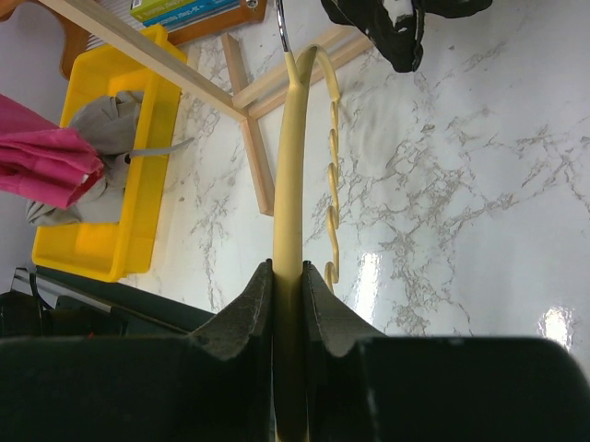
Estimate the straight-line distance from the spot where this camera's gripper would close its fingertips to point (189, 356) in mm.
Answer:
112

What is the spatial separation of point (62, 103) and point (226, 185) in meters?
0.57

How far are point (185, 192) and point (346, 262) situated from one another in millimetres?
266

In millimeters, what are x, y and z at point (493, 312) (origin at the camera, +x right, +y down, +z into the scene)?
(163, 74, 291)

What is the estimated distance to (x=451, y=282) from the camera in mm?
311

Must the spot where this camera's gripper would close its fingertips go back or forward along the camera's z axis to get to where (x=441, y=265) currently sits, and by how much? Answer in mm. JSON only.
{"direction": "forward", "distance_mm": 169}

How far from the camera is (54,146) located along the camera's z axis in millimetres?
383

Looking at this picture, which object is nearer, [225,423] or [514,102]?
[225,423]

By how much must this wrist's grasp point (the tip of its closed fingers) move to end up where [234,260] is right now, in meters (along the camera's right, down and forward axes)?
(-0.070, 0.027, 0.295)

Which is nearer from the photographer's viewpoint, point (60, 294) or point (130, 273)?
point (130, 273)

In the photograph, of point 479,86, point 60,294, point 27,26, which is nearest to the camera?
point 479,86

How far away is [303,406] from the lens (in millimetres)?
106

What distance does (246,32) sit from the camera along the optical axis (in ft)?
1.65

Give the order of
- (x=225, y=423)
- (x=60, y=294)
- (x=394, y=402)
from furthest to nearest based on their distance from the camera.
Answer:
(x=60, y=294) > (x=225, y=423) > (x=394, y=402)

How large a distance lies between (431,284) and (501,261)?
5.9cm

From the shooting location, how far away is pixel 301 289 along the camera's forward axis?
0.396ft

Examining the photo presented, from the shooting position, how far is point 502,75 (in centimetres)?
31.7

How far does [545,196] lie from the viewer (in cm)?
28.5

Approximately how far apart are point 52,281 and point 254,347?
2.483ft

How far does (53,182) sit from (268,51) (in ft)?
1.01

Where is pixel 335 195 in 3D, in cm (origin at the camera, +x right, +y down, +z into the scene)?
(4.4, -2.7, 37.9)

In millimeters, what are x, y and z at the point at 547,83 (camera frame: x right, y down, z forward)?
(212, -116, 298)

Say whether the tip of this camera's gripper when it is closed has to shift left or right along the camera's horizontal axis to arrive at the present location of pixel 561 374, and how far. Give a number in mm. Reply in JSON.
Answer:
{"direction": "right", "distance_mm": 26}

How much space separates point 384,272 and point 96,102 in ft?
1.55

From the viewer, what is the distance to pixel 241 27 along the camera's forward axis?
51.0 centimetres

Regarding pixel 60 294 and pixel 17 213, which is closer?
pixel 60 294

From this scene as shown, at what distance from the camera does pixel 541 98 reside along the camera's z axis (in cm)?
29.9
